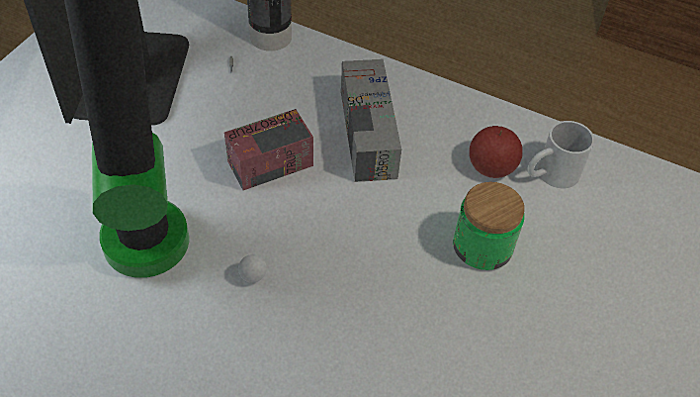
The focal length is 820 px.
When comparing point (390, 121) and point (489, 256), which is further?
point (390, 121)

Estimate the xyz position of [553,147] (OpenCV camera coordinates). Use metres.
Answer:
(0.306, -0.077, 1.245)

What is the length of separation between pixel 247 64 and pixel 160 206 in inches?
18.08

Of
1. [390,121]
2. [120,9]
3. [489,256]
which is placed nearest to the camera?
[120,9]

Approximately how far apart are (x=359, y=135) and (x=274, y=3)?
0.305 m

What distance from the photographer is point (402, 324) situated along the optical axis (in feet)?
3.718

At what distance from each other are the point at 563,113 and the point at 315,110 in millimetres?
1177

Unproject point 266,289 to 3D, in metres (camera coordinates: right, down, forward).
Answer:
(-0.118, 0.129, 1.159)

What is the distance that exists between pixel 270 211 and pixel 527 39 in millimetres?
1544

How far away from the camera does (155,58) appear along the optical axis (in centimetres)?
143.0

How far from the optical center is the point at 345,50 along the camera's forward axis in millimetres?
1475

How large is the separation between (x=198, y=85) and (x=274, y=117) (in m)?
0.209

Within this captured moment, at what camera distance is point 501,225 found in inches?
43.92

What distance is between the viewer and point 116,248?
1151mm

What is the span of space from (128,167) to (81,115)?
378 mm

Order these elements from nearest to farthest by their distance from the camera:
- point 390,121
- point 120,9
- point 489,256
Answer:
point 120,9, point 489,256, point 390,121

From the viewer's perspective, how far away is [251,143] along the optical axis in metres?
1.236

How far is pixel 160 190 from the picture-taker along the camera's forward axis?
3.425 ft

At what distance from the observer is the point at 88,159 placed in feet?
4.250

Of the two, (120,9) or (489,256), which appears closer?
(120,9)

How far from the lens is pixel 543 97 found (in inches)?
93.94

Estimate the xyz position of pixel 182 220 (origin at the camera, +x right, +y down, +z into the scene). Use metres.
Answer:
(-0.243, 0.032, 1.185)
